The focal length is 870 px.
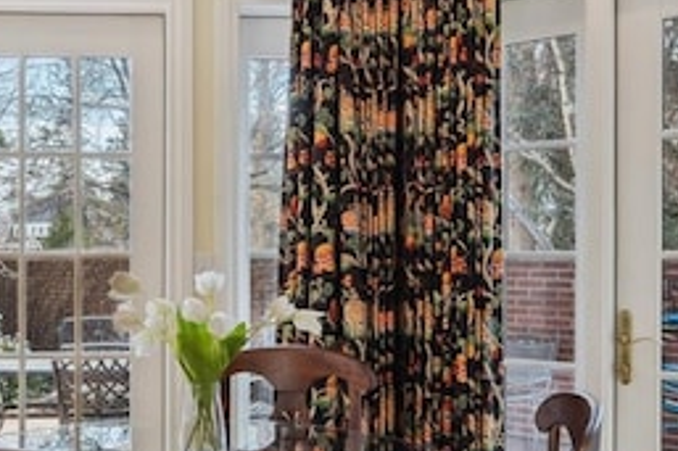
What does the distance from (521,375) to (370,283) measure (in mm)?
612

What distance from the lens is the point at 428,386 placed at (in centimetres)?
284

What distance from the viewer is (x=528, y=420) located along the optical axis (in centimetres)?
303

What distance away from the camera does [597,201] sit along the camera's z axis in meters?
2.82

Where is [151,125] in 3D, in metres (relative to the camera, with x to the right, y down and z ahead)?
(-0.65, -0.35, 2.95)

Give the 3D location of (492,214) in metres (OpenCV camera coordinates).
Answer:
(0.45, -0.03, 2.79)

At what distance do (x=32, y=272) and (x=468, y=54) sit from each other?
1.59 m

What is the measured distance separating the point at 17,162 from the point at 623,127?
6.36 feet

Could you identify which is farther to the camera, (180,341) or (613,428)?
(613,428)

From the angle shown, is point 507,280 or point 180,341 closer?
point 180,341

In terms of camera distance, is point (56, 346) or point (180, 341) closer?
point (180, 341)

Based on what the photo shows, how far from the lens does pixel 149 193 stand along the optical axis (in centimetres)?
294

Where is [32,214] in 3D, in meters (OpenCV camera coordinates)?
(-1.05, -0.04, 2.85)

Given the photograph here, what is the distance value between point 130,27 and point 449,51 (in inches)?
41.9

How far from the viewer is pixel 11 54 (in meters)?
2.84

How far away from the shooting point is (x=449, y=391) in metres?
2.82

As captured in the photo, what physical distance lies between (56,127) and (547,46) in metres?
1.64

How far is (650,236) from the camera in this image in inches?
111

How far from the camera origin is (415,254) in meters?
2.89

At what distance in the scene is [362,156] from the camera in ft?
9.39

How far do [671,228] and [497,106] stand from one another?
0.61 metres
